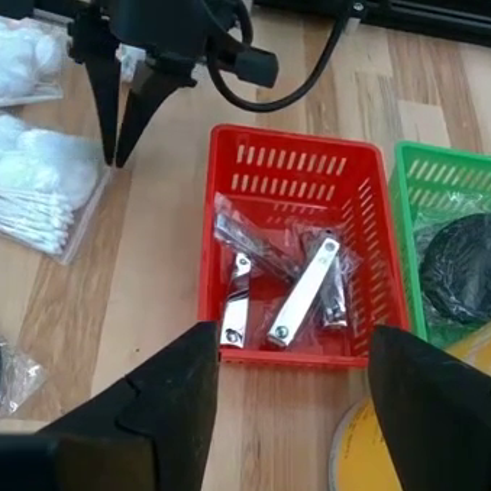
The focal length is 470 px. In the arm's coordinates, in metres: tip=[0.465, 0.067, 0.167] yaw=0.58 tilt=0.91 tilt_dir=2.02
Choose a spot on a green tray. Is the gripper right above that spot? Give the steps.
Green tray: pixel (433, 170)
Spot straight below the gripper: (216, 454)
Error right in the picture ≈ 0.142 m
Error up in the picture ≈ 0.186 m
Picture right, in the arm's axes = (cos(yaw), sin(yaw)) = (cos(0.58), sin(0.58)) = (0.836, 0.548)
Picture up, in the arm's axes = (-sin(yaw), cos(yaw)) = (-0.548, 0.836)
Move = error right × picture right + error up × picture up = 0.142 × (0.836, 0.548) + 0.186 × (-0.548, 0.836) = (0.017, 0.233) m
New position = tip + move = (0.465, 0.067) + (0.017, 0.233) = (0.482, 0.300) m
Distance to move = √(0.017² + 0.233²) = 0.234 m
Lined up (within 0.02 m)? 0.234 ≥ 0.02, so no
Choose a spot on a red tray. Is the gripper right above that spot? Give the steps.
Red tray: pixel (288, 177)
Spot straight below the gripper: (216, 454)
Error right in the picture ≈ 0.040 m
Error up in the picture ≈ 0.179 m
Picture right, in the arm's axes = (cos(yaw), sin(yaw)) = (cos(0.58), sin(0.58)) = (0.836, 0.548)
Picture up, in the arm's axes = (-sin(yaw), cos(yaw)) = (-0.548, 0.836)
Move = error right × picture right + error up × picture up = 0.040 × (0.836, 0.548) + 0.179 × (-0.548, 0.836) = (-0.065, 0.172) m
New position = tip + move = (0.465, 0.067) + (-0.065, 0.172) = (0.400, 0.239) m
Distance to move = √((-0.065)² + 0.172²) = 0.184 m
Lined up (within 0.02 m)? 0.184 ≥ 0.02, so no
